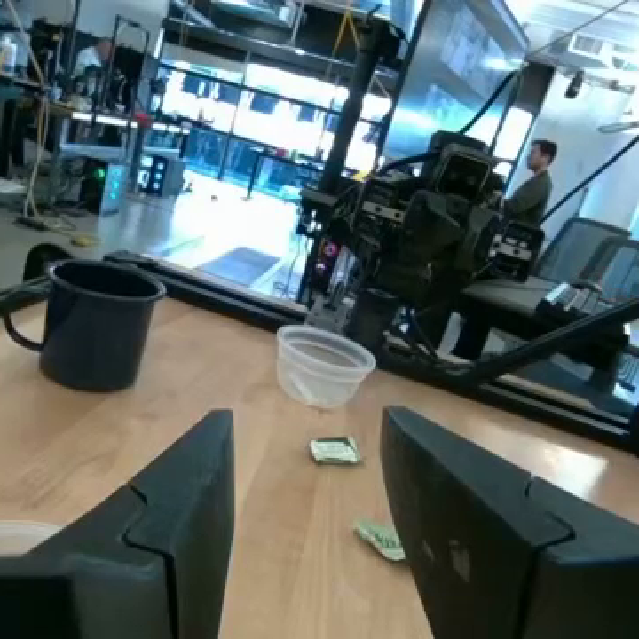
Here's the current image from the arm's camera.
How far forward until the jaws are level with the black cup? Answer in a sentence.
Moving straight along its axis, the tool tip reaches the level of the black cup after 34.5cm.
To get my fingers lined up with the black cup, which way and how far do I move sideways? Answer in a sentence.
The off-center distance of the black cup from the gripper centerline is 12.6cm left.
